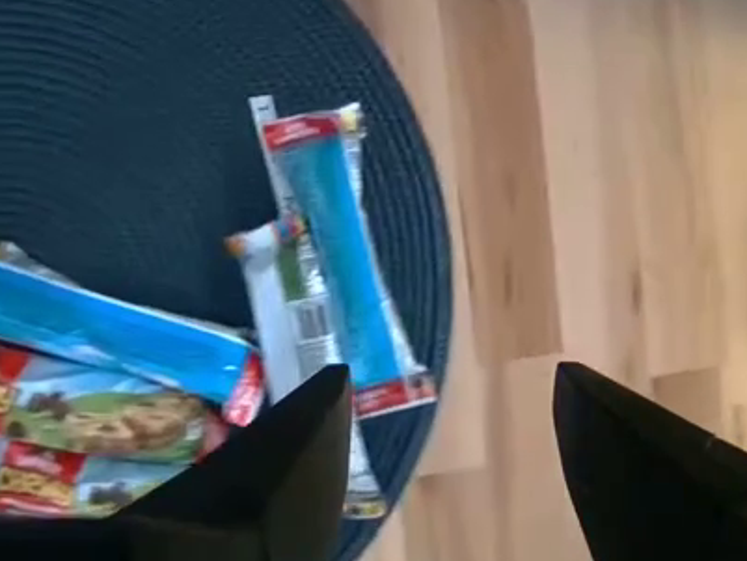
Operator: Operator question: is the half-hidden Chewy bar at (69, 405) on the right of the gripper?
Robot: no
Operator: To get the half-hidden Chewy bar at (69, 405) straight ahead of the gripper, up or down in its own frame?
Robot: The gripper should go down.
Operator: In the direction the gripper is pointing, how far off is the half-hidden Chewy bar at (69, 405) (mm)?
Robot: Close to 109mm.
